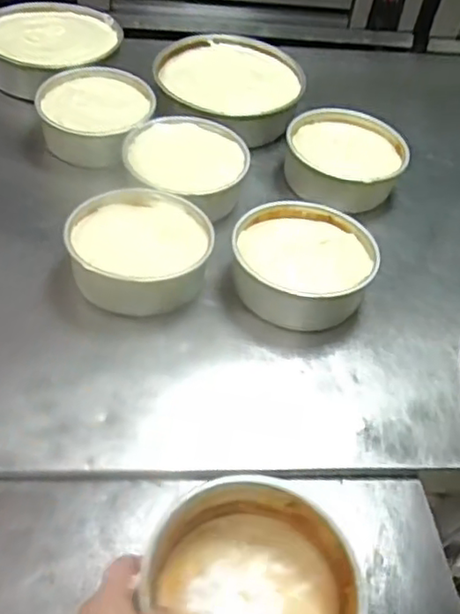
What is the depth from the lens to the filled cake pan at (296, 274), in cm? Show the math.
Edges: (232, 264), (380, 264)
True size parallel to the image plane ≈ 19.6 cm
Size in pixels = 380 − 232 = 148 px
Focal length ≈ 640 px
Depth = focal length × true size ÷ size in pixels = 640 × 19.6 ÷ 148 = 84.8 cm
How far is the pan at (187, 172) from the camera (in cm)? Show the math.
Edges: (127, 136), (239, 196)
True size parallel to the image plane ≈ 19.5 cm
Size in pixels = √((239 − 127)² + (196 − 136)²) = 127 px
Depth = focal length × true size ÷ size in pixels = 640 × 19.5 ÷ 127 = 98.3 cm
